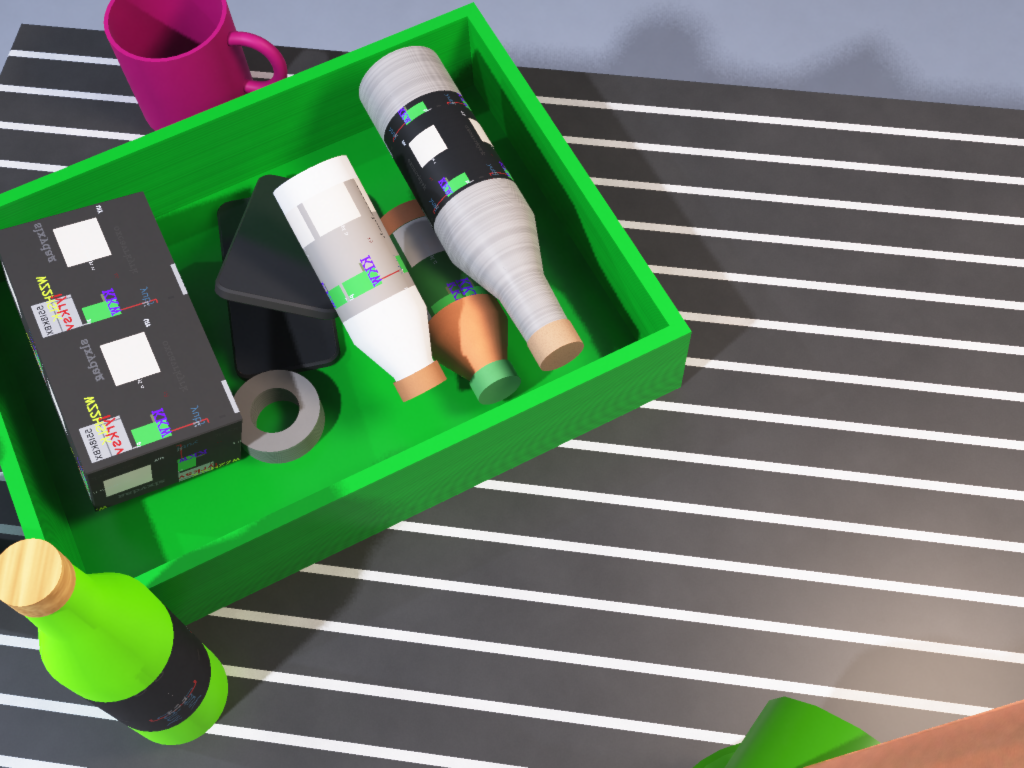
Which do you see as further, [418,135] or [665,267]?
[665,267]

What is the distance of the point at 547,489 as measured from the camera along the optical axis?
2.562ft

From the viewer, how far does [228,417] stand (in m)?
0.73

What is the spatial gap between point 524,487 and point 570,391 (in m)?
0.08

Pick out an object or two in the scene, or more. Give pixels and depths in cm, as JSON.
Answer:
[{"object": "mug", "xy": [188, 72], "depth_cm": 85.1}, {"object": "bottle", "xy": [454, 308], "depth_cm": 77.6}]

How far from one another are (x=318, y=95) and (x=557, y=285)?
0.21 meters

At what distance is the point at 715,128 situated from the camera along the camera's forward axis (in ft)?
2.96

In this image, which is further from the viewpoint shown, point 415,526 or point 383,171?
point 383,171

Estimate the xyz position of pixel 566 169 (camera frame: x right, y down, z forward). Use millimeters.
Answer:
(35, -140, 802)

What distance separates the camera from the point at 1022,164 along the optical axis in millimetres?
879

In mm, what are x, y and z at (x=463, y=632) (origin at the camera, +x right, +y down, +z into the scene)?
(-29, 150, 742)

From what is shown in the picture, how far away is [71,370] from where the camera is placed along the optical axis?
28.47 inches

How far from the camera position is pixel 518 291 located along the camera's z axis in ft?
2.45

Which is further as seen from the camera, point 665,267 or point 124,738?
point 665,267

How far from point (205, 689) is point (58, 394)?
0.625 ft

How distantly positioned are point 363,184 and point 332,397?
0.561 feet

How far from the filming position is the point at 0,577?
20.64 inches

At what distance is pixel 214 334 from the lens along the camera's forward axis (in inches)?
32.95
